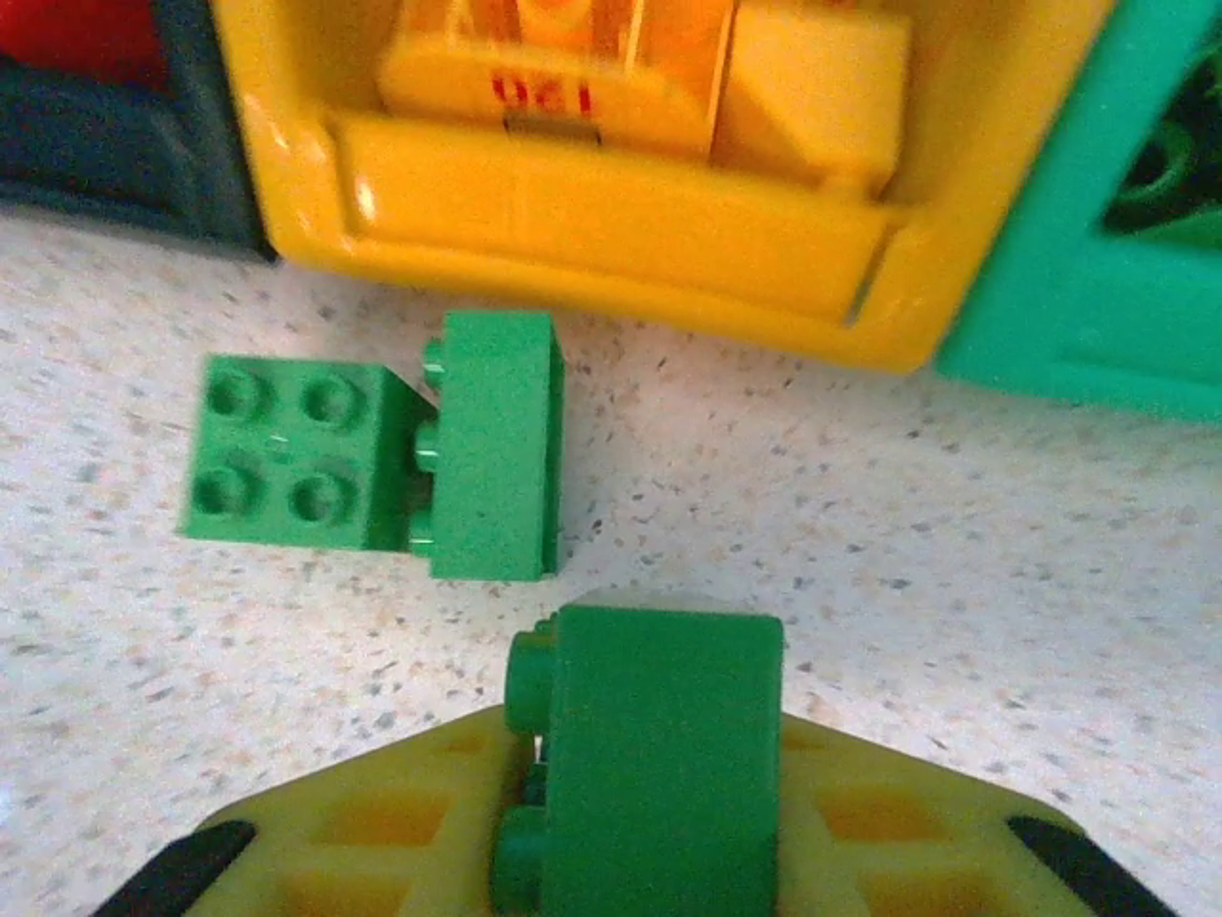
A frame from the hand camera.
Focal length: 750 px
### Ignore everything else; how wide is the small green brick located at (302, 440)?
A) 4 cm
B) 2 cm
A) 4 cm

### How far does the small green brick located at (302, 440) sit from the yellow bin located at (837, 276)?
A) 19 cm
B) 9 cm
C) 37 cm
B) 9 cm

